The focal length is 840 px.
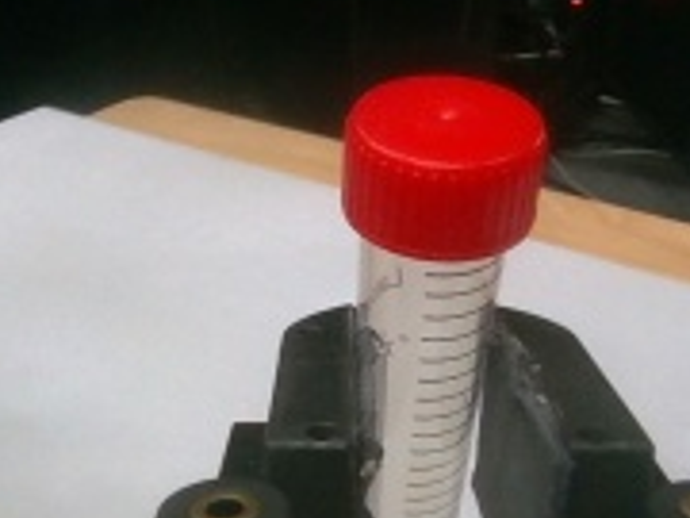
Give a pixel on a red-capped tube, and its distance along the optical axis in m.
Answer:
[431,354], 0.079 m

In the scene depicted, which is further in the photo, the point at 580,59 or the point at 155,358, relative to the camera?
the point at 580,59

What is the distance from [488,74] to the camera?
166.1cm

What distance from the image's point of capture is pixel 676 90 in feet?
5.587

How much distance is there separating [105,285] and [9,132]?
261 millimetres

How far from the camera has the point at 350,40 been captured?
1627mm

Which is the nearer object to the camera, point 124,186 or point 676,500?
point 676,500

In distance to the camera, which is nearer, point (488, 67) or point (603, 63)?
point (488, 67)

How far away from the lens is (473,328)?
0.079m

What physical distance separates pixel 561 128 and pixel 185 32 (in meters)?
0.921

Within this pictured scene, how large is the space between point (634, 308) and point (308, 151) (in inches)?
11.60

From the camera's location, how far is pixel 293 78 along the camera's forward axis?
1.695 m

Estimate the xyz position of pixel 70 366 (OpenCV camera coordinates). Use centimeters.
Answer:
(-12.2, 4.8, 36.7)

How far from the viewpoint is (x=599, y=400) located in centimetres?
7.6

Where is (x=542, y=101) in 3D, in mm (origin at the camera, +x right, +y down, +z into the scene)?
(447, -352, 1932)

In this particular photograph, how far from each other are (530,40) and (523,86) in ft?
0.388

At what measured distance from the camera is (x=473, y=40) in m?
1.580

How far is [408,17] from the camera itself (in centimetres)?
158.0
